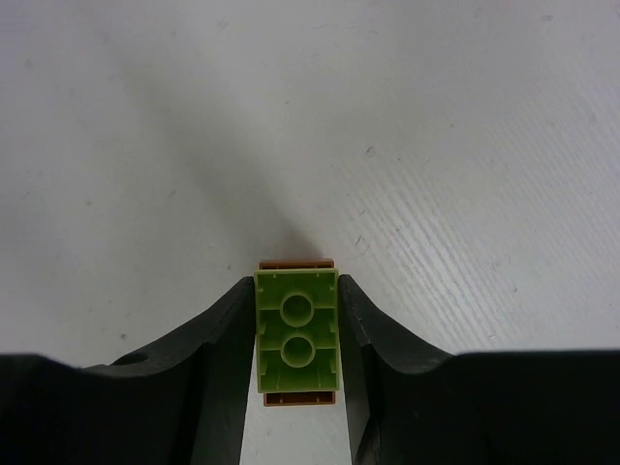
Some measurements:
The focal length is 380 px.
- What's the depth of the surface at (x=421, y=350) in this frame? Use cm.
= 7.7
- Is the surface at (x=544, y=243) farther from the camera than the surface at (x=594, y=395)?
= yes
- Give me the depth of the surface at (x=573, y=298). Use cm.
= 18.0
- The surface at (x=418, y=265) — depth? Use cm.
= 18.0
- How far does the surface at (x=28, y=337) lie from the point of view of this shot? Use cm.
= 18.5
